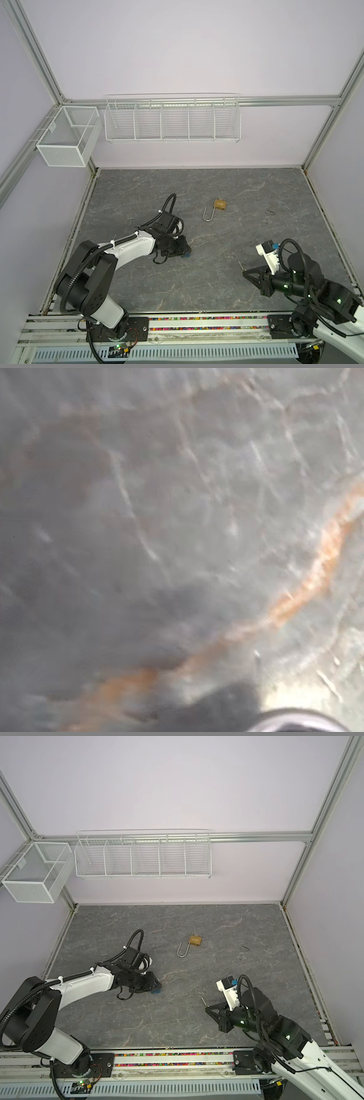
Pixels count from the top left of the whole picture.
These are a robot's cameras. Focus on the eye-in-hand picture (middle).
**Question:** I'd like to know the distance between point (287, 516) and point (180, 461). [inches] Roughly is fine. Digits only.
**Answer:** 1

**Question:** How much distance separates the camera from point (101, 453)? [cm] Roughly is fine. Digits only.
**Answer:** 9

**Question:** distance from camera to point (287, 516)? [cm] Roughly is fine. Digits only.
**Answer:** 10

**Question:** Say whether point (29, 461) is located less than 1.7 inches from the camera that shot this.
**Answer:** No.

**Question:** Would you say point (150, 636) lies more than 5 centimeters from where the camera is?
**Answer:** Yes.

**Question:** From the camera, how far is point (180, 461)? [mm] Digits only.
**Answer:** 97

